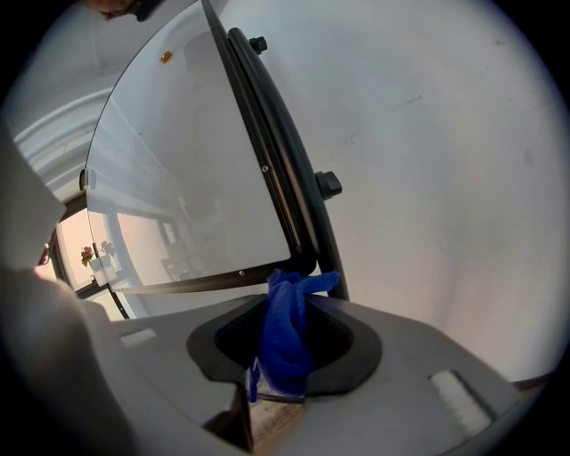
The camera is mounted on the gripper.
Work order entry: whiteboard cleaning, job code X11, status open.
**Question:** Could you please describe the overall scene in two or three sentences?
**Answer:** This is a wide-angle view with dark rounded corners, looking past a grey gripper that holds a crumpled blue cloth. Behind it is a glossy white panel with a black frame, next to a plain pale wall. On the left there is a bright area with what looks like a small plant with reddish flowers.

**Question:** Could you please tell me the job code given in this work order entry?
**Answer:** The job code is X11.

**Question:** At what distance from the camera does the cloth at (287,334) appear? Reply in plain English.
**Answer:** Around 7.8 centimetres.

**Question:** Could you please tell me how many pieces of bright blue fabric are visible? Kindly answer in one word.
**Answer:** One

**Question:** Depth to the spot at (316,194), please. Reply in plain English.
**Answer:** The camera is 9.5 centimetres from the spot at (316,194).

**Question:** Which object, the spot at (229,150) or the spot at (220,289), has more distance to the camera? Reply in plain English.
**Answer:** The spot at (220,289) is deeper.

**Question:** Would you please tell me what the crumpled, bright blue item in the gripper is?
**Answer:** It is a piece of blue cloth.

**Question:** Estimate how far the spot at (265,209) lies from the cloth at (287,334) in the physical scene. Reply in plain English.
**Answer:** My estimate is 9.8 centimetres.

